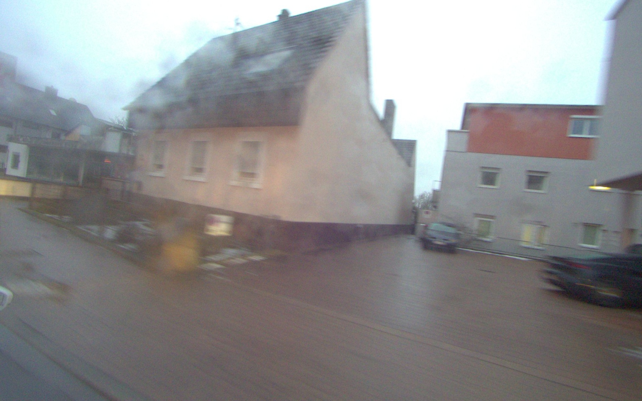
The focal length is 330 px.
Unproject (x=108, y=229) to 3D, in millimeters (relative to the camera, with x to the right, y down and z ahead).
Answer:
(-5538, 484, 8539)

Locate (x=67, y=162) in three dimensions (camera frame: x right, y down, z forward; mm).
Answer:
(-25831, -4579, 33405)

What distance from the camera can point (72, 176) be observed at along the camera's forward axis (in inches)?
1339

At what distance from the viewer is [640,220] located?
801 inches

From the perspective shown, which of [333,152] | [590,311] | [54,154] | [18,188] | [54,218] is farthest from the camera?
[54,154]

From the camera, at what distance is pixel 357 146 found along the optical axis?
13971 mm

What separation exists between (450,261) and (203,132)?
1040 centimetres

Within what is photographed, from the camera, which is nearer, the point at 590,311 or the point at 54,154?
the point at 590,311

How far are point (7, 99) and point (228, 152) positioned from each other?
15081mm

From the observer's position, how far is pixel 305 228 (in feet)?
32.2

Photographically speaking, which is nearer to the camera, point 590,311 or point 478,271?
point 590,311

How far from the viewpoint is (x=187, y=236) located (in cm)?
546

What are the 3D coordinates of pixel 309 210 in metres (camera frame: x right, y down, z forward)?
(-0.39, 0.02, 10.12)

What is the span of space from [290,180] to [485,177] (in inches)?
945

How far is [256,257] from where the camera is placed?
298 inches

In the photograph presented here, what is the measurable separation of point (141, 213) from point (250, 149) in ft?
14.0

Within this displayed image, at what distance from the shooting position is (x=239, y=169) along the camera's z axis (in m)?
10.2

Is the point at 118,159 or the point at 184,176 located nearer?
the point at 184,176

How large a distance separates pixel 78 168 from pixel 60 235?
25.6 metres

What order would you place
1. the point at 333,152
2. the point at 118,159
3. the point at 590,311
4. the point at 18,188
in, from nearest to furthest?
the point at 590,311 < the point at 333,152 < the point at 18,188 < the point at 118,159

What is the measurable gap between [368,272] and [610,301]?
550 cm

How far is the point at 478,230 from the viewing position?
932 inches

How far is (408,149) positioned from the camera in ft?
104
